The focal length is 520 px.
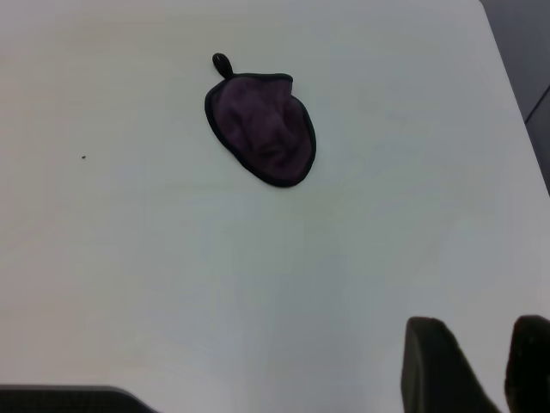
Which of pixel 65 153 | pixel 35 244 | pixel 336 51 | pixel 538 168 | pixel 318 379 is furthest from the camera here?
pixel 336 51

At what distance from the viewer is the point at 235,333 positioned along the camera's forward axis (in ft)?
1.596

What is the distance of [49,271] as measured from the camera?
1.651 ft

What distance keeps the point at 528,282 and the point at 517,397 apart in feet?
1.535

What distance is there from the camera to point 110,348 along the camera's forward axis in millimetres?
470

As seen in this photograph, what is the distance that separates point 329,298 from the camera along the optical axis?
0.512 meters

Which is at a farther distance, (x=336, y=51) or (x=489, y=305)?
(x=336, y=51)

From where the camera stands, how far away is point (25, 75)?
631 mm

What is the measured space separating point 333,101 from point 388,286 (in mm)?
251

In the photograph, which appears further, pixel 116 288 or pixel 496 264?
pixel 496 264

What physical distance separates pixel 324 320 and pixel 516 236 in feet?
0.781

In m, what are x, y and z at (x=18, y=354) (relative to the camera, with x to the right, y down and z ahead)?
(-0.220, 0.126, 0.461)

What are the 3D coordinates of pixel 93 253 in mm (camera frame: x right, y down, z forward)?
(-174, 42, 516)

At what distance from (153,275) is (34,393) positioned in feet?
0.460

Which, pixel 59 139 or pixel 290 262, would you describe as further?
pixel 59 139

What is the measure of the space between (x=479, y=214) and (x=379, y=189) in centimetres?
11.2

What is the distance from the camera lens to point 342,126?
633 millimetres

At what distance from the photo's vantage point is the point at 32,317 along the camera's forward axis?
47.9 centimetres

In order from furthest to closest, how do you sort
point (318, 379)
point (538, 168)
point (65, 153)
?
point (538, 168)
point (65, 153)
point (318, 379)

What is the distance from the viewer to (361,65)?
691mm

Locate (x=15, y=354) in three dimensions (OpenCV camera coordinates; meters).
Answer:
(-0.222, 0.125, 0.461)

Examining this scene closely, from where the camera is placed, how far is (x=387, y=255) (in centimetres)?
54.4

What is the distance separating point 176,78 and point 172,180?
0.153 meters
